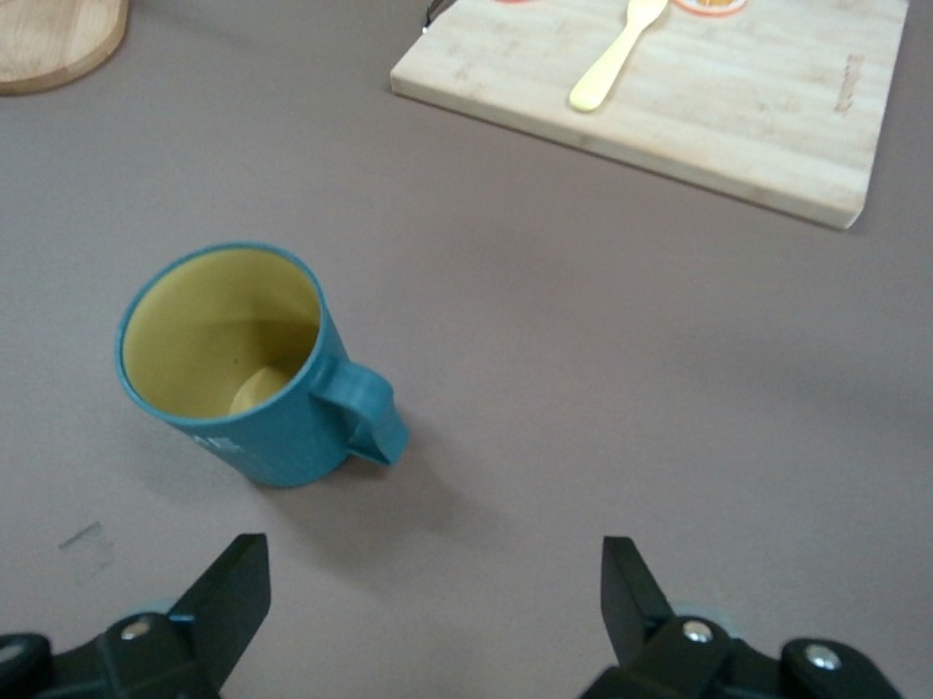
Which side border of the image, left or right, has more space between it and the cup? Right.
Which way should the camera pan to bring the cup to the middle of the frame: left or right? Left.
